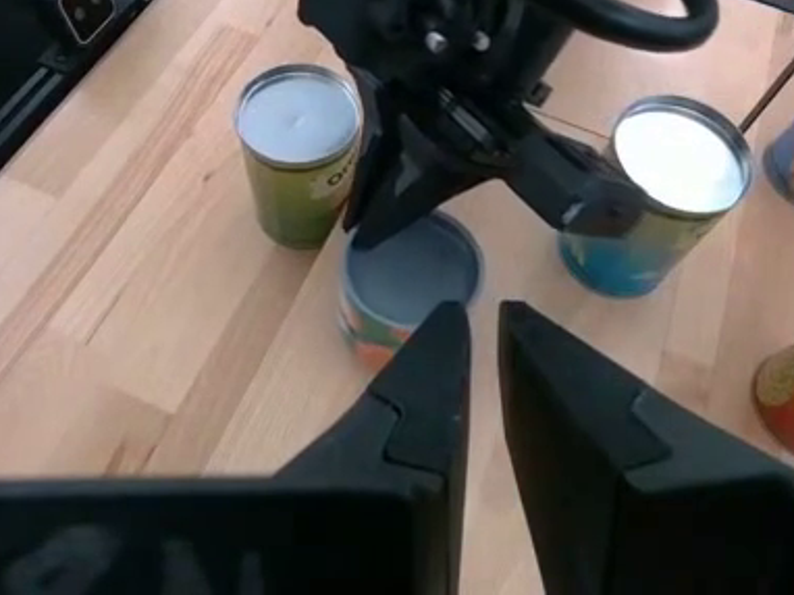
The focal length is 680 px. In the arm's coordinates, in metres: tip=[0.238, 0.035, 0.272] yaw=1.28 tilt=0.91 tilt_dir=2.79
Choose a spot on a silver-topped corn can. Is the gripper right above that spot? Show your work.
Silver-topped corn can: pixel (678, 148)
Where the gripper would land: (392, 542)
Error right in the picture ≈ 0.124 m
Error up in the picture ≈ 0.157 m
Picture right, in the arm's axes = (cos(yaw), sin(yaw)) = (cos(1.28), sin(1.28)) = (0.287, 0.958)
Picture up, in the arm's axes = (-sin(yaw), cos(yaw)) = (-0.958, 0.287)
Move = error right × picture right + error up × picture up = 0.124 × (0.287, 0.958) + 0.157 × (-0.958, 0.287) = (-0.115, 0.164) m
Goal = tip + move = (0.238, 0.035) + (-0.115, 0.164) = (0.123, 0.199) m
Length of the move = √((-0.115)² + 0.164²) = 0.200 m
Lined up (within 0.02 m)? 0.200 ≥ 0.02, so no
